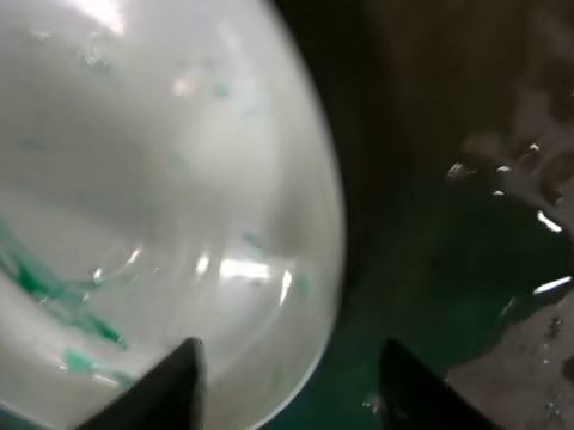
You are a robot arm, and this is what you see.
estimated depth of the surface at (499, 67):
81 millimetres
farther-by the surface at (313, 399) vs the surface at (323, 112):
41 millimetres
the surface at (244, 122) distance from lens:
100 millimetres
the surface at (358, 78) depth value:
90 millimetres
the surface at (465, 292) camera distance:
105 millimetres
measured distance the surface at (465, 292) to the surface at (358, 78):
64 millimetres
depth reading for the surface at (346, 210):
105 millimetres
